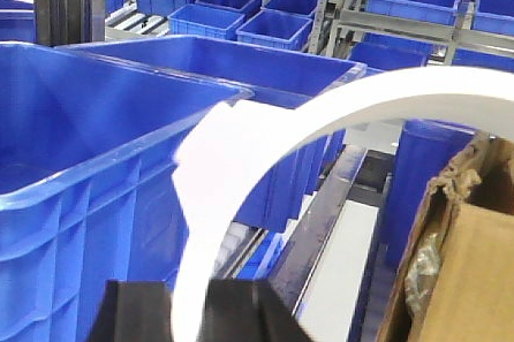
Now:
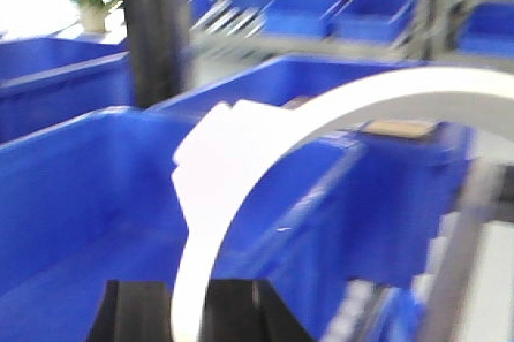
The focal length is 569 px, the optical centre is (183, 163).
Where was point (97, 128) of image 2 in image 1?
[3, 56]
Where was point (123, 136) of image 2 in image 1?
[28, 70]
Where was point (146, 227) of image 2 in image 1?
[42, 166]
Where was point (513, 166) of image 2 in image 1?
[379, 153]
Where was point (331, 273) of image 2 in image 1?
hidden
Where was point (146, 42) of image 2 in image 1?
out of view
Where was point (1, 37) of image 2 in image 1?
out of view
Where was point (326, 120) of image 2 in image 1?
on the gripper
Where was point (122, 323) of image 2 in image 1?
on the gripper
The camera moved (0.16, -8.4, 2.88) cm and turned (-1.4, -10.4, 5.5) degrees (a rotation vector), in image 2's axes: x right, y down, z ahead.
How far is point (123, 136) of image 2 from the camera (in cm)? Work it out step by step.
In image 1: (28, 70)
Lens distortion: small
With the camera's turn undone = (28, 70) rotated by (1.4, 10.4, -5.5) degrees = (126, 69)
Disparity in y = 69 - 136 = -67 px
Pixels from centre = 69 - 163 = -94 px
Depth = (focal length × move down - pixels from centre × move ahead) / disparity = (569 × (-8.4) - (-94) × 2.88) / (-67) = (-4779.6 - (-270.72)) / (-67) = -4508.88 / (-67) = 67.3 cm
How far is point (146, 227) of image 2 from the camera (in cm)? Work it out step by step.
In image 1: (42, 166)
Lens distortion: small
With the camera's turn undone = (42, 166) rotated by (1.4, 10.4, -5.5) degrees = (148, 160)
Disparity in y = 160 - 227 = -67 px
Pixels from centre = 160 - 163 = -3 px
Depth = (focal length × move down - pixels from centre × move ahead) / disparity = (569 × (-8.4) - (-3) × 2.88) / (-67) = (-4779.6 - (-8.64)) / (-67) = -4770.96 / (-67) = 71.2 cm
